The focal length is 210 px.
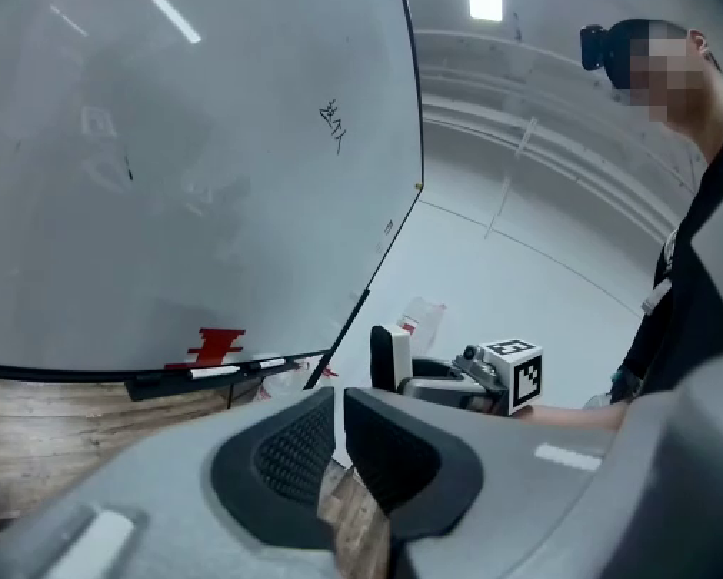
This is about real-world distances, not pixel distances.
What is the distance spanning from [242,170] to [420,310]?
1.573 metres

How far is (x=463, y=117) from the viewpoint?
1.529 metres

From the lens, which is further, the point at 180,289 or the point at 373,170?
the point at 373,170

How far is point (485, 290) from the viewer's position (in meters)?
1.686

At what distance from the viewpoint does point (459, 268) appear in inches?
69.16

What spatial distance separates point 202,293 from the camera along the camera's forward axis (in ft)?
0.916

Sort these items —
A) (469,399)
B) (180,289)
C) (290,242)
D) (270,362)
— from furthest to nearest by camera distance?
(270,362) > (290,242) > (180,289) > (469,399)

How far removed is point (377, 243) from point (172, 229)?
0.733m

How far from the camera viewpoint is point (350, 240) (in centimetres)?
63.9

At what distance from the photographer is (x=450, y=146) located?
6.581ft

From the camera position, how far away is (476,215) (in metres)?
1.834

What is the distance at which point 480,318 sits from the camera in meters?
1.643

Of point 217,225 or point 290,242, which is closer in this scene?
point 217,225

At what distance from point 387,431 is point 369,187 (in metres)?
0.605

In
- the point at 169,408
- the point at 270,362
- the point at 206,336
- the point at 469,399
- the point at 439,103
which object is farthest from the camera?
the point at 439,103

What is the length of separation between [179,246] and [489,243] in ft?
6.869

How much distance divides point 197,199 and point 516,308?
2070 mm

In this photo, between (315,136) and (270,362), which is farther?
(270,362)

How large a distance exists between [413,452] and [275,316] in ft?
1.540

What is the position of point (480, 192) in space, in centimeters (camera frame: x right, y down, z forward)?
(116.9, -93.1, 186.5)

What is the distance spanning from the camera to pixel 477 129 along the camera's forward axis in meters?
1.523

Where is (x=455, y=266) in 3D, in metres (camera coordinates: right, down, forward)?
(0.795, -0.191, 1.765)

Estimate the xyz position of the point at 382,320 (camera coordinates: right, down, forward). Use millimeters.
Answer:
(168, 253, 1726)
